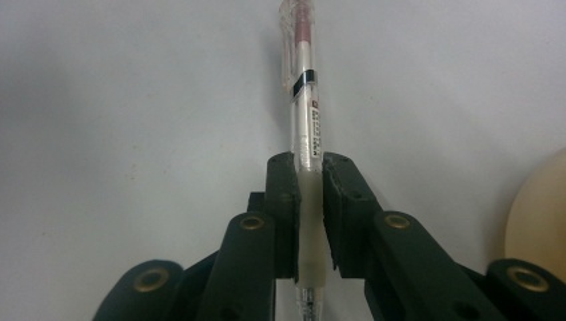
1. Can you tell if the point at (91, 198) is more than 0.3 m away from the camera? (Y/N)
N
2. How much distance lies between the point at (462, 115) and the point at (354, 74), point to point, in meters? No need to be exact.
0.05 m
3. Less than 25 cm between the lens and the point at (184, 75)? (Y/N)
Y
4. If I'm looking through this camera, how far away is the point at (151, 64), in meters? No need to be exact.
0.15 m
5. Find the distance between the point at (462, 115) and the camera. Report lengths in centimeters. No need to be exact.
13 cm
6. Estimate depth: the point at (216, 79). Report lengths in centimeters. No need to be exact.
15 cm
